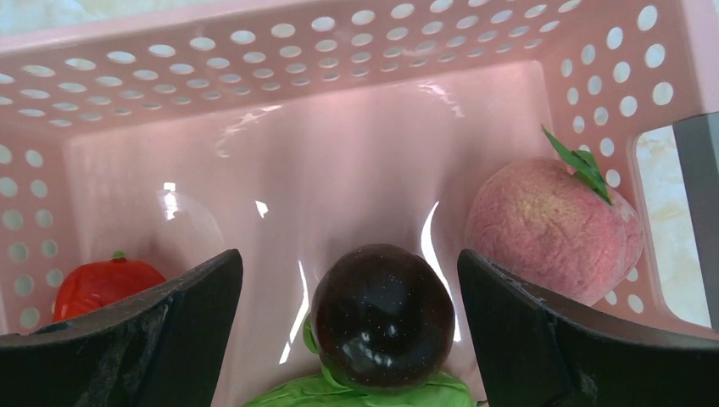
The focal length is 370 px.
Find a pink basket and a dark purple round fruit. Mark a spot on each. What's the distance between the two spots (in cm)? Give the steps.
Pink basket: pixel (291, 131), depth ≈ 20.1 cm
Dark purple round fruit: pixel (382, 309), depth ≈ 13.7 cm
Offset in the image plane ≈ 9.2 cm
Depth offset = 20.1 − 13.7 = 6.4 cm
Distance = √(offset in the image plane² + depth offset²) = √(9.2² + 6.4²) = 11.2 cm
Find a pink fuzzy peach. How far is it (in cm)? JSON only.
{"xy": [565, 239], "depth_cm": 13.2}
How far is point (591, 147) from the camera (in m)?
0.179
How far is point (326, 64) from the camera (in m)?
0.167
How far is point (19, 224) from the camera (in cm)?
16.3
